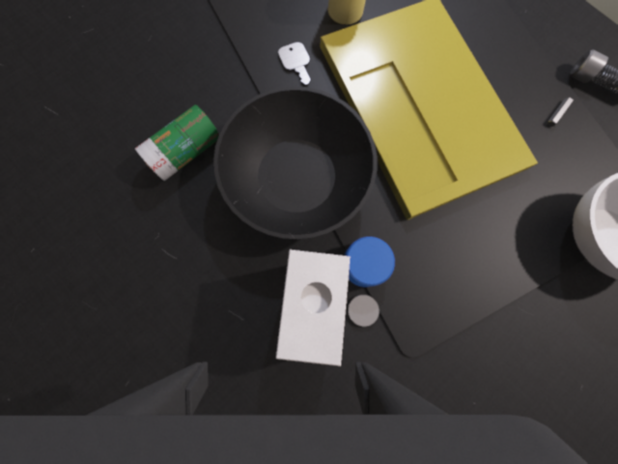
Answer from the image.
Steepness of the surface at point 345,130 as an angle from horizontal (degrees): 56
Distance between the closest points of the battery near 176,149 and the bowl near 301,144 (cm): 1.7
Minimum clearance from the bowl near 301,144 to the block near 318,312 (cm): 1.4
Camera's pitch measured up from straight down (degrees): 12
